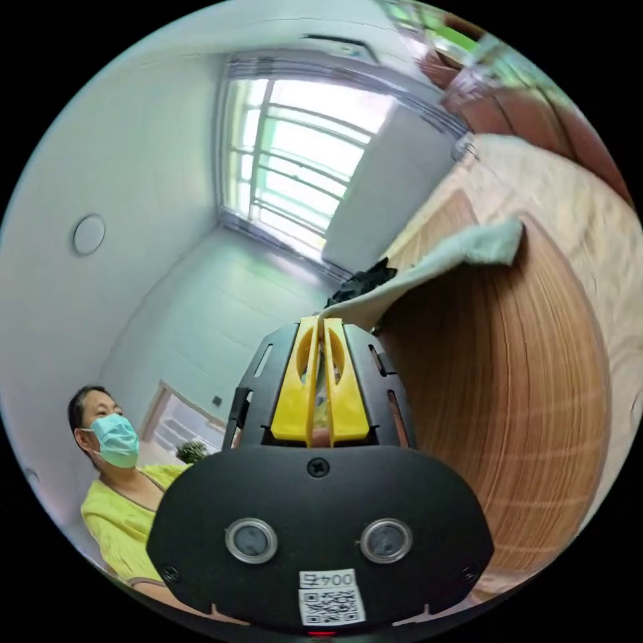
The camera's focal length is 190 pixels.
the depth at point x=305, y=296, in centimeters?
about 399.1 centimeters
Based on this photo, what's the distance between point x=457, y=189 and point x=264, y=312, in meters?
about 3.527 meters
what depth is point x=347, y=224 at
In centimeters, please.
about 306.6 centimeters
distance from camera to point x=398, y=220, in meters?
about 2.537 meters
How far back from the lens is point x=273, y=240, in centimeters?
about 388.9 centimeters
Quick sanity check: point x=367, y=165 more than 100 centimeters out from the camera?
yes
